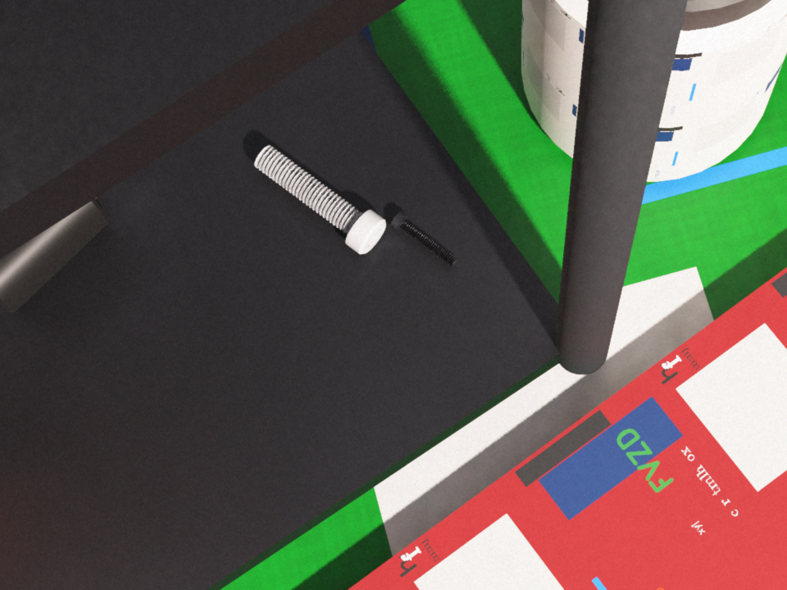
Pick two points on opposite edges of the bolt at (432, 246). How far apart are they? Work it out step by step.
Real span ~ 2.3 cm
Edge pixels: (393, 217), (455, 263)
Span in pixels = sqrt((455 - 393)**2 + (263 - 217)**2) = 77 px
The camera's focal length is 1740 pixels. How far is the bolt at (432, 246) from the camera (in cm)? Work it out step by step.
Depth = focal length * real span / span in pixels = 1740 * 2.3 / 77 = 52.0 cm
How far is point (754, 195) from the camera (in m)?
0.521
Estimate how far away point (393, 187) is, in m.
0.516
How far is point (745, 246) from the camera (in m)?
0.517
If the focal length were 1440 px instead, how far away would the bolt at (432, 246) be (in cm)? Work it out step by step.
Depth = focal length * real span / span in pixels = 1440 * 2.3 / 77 = 43.0 cm
